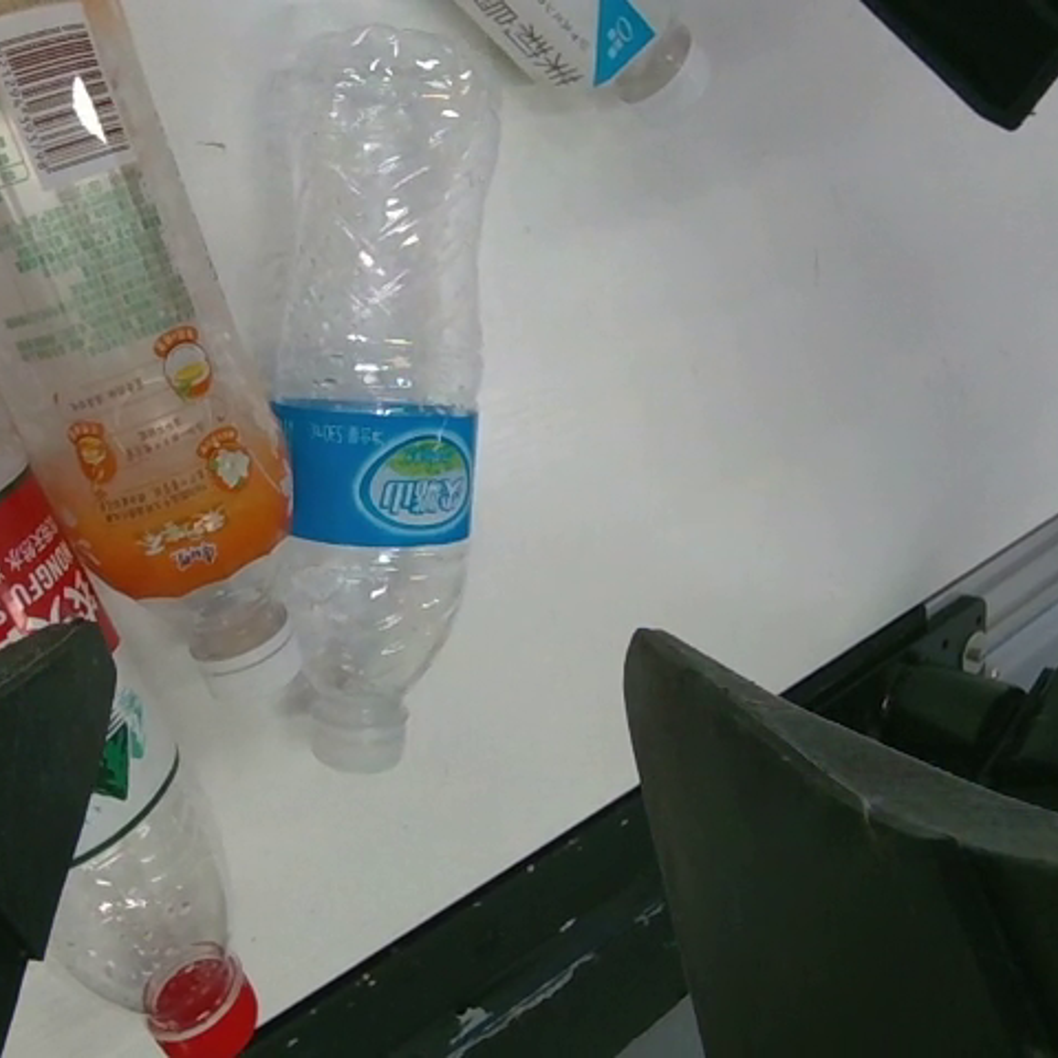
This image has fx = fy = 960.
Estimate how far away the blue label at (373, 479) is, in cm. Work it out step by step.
Actual span ≈ 3.9 cm
Endpoints: (371, 544), (377, 408)
Span in pixels = √((377 - 371)² + (544 - 408)²) = 136 px
Depth = focal length × actual span / span in pixels = 960 × 3.9 / 136 = 27.5 cm
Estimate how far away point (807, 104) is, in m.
0.43
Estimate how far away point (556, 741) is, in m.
0.42
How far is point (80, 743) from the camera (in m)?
0.14
